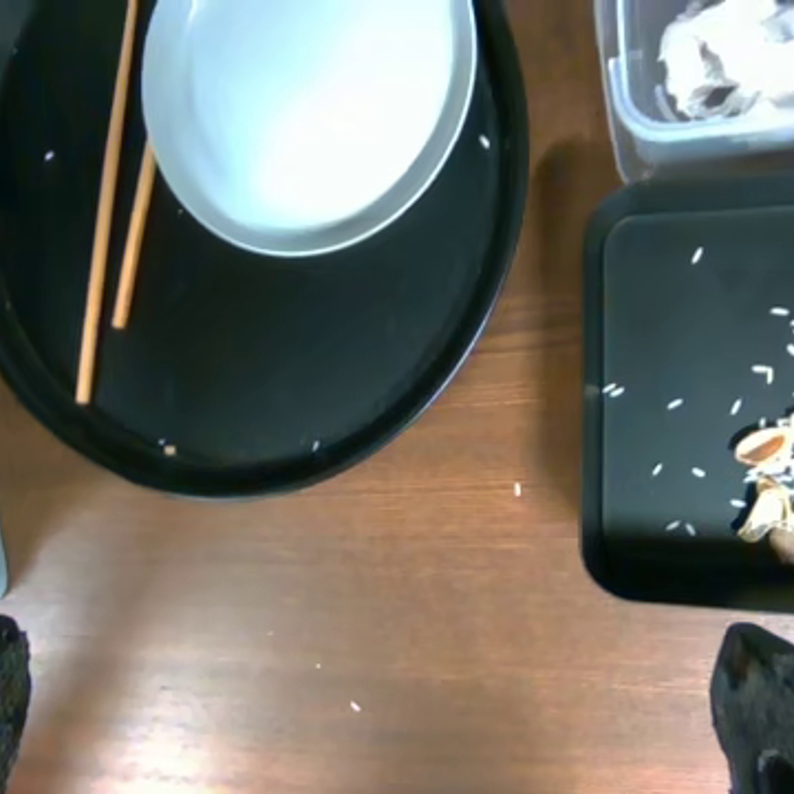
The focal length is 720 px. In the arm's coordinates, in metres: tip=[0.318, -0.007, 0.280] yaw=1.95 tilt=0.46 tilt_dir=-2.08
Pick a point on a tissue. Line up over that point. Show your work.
Tissue: pixel (792, 40)
Spot straight below the gripper: (540, 423)
Offset right in the picture ≈ 0.101 m
Offset up in the picture ≈ 0.164 m
Picture right, in the arm's axes = (cos(yaw), sin(yaw)) = (cos(1.95), sin(1.95)) = (-0.370, 0.929)
Picture up, in the arm's axes = (-sin(yaw), cos(yaw)) = (-0.929, -0.370)
Move = offset right · picture right + offset up · picture up = 0.101 · (-0.370, 0.929) + 0.164 · (-0.929, -0.370) = (-0.190, 0.033) m
Goal = tip + move = (0.318, -0.007) + (-0.190, 0.033) = (0.128, 0.026) m
Length of the move = √((-0.190)² + 0.033²) = 0.193 m
Already lined up (within 0.02 m)? 0.193 ≥ 0.02, so no
